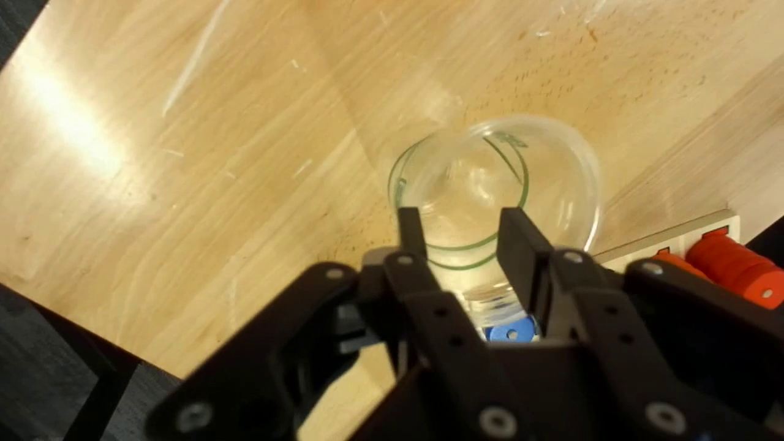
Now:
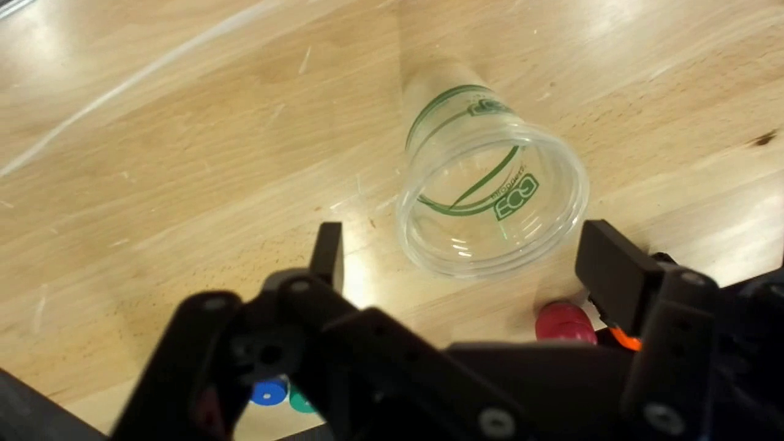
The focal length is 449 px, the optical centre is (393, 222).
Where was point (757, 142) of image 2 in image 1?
out of view
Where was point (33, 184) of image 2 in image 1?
[186, 123]
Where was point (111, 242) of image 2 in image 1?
[282, 177]
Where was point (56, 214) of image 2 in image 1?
[217, 158]
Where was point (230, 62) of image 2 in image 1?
out of view
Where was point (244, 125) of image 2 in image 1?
out of view
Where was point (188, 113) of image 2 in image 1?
out of view
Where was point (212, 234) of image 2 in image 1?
[393, 123]
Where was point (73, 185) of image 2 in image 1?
[228, 110]
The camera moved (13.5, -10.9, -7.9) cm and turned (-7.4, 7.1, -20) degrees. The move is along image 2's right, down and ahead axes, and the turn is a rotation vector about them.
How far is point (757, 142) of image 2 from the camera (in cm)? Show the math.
Match in image 1: out of view, so can't triangulate
Depth by eye ≈ 33.9 cm
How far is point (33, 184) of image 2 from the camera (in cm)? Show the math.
Match in image 1: (186, 123)
Lens distortion: small
Without the rotation = (186, 123) rotated by (7.4, -7.1, 20) degrees = (167, -32)
Parallax in y = -32 − 184 = -216 px
Pixels from centre = -32 − 222 = -254 px
Depth = (focal length × move down − pixels from centre × move ahead) ÷ parallax = (449 × (-10.9) − (-254) × (-7.9)) ÷ (-216) = (-4894.1 − 2006.6) ÷ (-216) = -6900.7 ÷ (-216) = 31.9 cm
